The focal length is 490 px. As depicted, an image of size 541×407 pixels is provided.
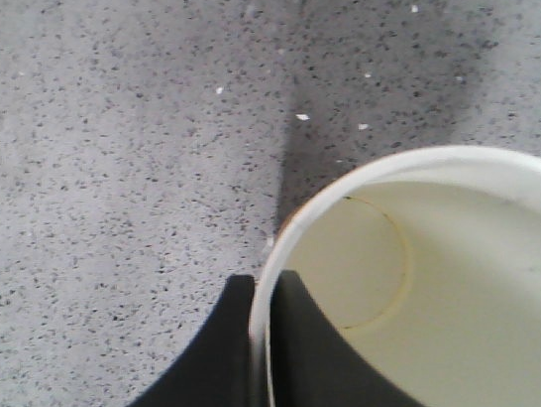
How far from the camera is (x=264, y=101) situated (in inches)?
8.92

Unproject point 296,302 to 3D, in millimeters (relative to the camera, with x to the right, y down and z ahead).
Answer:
(5, 20, 101)

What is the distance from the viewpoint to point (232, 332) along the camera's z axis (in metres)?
0.090

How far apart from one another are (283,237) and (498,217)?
0.201 feet

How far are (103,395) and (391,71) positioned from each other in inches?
8.02

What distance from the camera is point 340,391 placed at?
7.2 cm

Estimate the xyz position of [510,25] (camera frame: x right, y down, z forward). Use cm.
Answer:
(10.7, -8.0, 22.0)

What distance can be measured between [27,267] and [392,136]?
185 millimetres

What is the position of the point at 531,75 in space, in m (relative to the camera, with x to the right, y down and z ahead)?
(0.116, -0.057, 0.220)

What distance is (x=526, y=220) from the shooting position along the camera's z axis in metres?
0.123

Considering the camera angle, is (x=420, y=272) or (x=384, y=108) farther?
(x=384, y=108)

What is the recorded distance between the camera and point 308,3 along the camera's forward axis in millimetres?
223

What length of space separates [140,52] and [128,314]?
125mm

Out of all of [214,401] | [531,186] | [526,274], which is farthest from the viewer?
[526,274]

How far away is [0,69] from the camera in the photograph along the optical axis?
234 mm

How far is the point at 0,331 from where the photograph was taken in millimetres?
241

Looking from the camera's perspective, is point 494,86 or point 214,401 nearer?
point 214,401

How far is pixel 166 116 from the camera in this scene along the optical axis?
230mm

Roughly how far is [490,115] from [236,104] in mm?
115

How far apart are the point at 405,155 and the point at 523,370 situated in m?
0.079

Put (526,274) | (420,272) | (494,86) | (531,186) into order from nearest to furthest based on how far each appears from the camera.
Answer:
(531,186) → (526,274) → (420,272) → (494,86)

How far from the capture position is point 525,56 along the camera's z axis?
22.0 centimetres

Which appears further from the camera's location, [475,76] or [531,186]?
[475,76]
